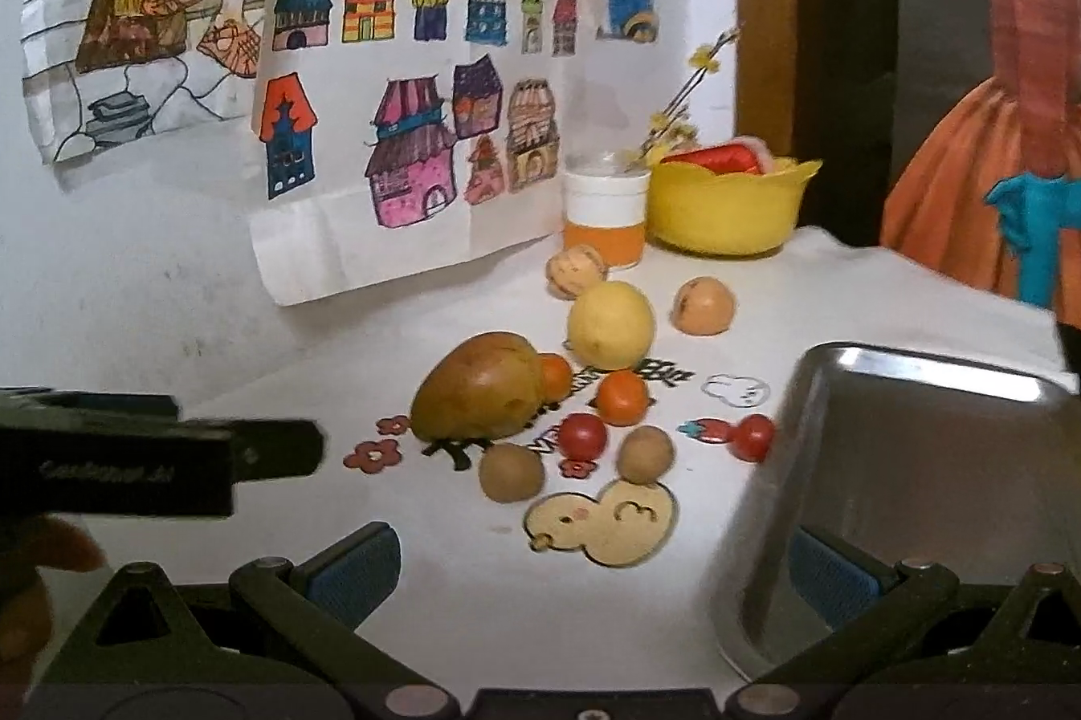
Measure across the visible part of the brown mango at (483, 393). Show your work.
True size ~ 7.7 cm
Edges: (422, 442), (536, 351)
Size in pixels = sqrt((536 - 422)**2 + (442 - 351)**2) = 146 px
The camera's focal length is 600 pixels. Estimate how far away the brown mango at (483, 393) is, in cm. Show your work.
Depth = focal length * true size / size in pixels = 600 * 7.7 / 146 = 31.6 cm
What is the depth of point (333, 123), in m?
0.353
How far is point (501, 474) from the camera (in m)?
0.265
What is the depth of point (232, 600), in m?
0.073
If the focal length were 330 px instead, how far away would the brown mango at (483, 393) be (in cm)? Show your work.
Depth = focal length * true size / size in pixels = 330 * 7.7 / 146 = 17.4 cm
